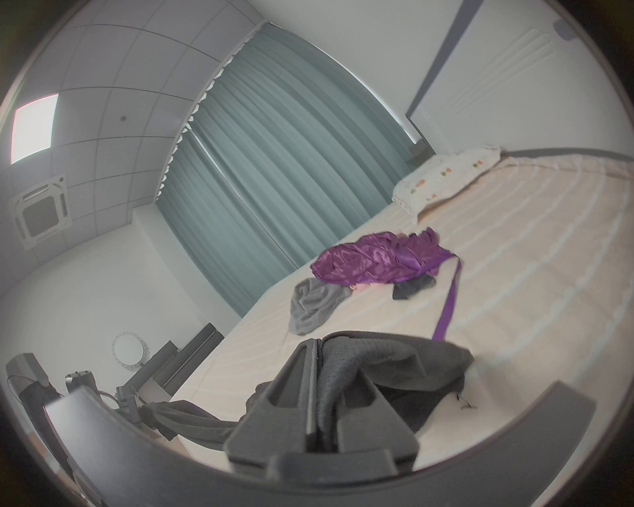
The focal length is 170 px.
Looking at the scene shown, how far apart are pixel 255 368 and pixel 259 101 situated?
217.1 cm

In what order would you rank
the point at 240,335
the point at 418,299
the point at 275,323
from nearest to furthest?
the point at 418,299, the point at 275,323, the point at 240,335

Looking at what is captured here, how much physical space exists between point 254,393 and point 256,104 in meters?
2.22

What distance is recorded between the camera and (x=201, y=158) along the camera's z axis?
5.808 ft

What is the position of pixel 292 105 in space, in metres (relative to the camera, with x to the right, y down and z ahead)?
(-0.235, -1.425, 1.309)

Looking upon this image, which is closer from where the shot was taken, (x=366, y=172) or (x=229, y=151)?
(x=366, y=172)

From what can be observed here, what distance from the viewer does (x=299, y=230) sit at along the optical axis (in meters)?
1.80

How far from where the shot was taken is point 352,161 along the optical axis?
140.5cm

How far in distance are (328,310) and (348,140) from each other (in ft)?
4.82

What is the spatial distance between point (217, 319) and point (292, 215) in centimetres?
207.2

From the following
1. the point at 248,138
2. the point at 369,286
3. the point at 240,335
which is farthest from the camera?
the point at 248,138

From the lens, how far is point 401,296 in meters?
0.33

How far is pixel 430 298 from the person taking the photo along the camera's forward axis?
26.8cm

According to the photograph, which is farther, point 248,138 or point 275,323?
point 248,138

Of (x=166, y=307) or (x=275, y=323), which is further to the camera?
(x=166, y=307)

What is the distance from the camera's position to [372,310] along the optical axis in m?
0.36

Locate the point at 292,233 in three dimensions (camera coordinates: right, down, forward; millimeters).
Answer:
(-261, -226, 1834)

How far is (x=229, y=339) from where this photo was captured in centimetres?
104.0

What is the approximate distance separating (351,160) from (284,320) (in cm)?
140.1

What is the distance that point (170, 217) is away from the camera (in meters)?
2.35

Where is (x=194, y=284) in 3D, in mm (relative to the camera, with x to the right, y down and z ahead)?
(-1970, 491, 2381)

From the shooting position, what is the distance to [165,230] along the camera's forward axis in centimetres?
235.4

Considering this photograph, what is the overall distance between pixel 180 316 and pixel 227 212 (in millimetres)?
1864
